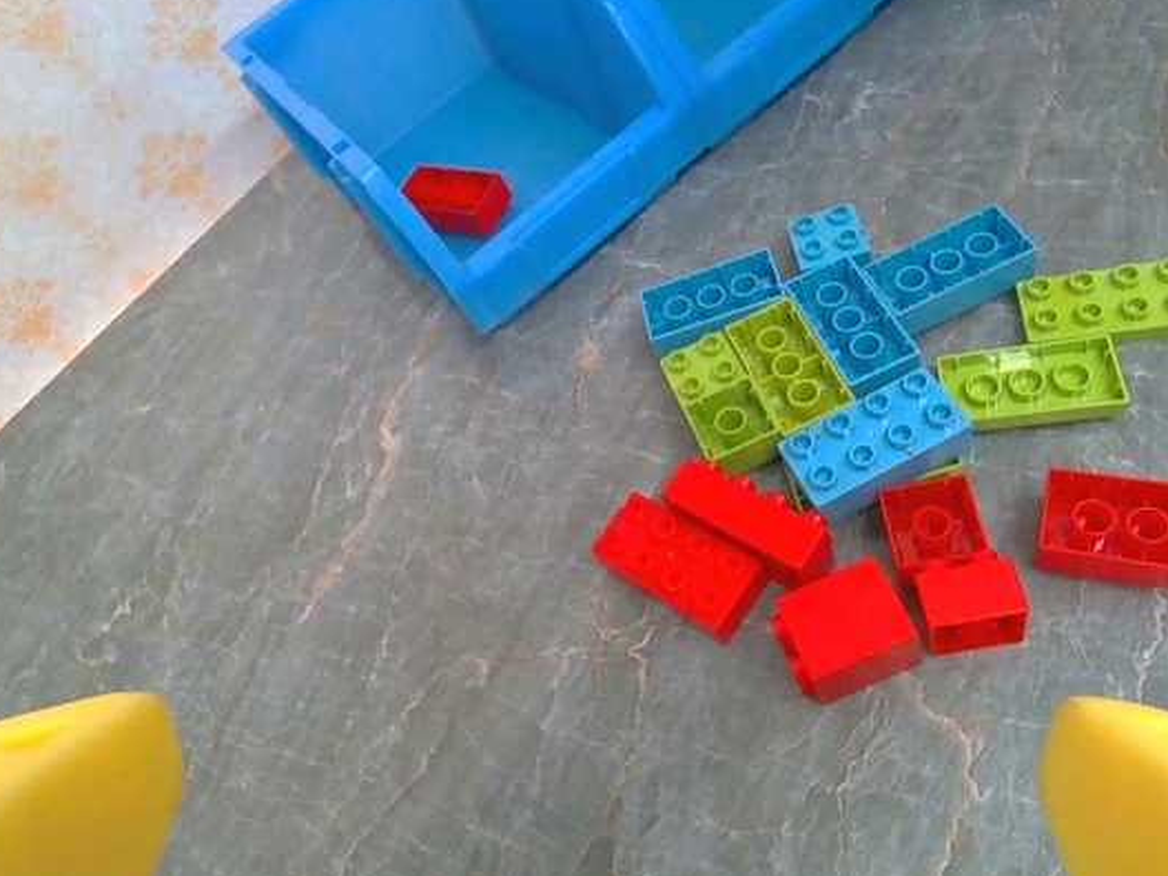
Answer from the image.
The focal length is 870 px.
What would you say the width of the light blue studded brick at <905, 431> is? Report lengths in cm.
approximately 3.3 cm
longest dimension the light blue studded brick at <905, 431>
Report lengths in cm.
approximately 6.3 cm
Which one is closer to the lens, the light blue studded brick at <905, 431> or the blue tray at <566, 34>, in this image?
the light blue studded brick
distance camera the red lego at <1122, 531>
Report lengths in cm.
approximately 29.1 cm
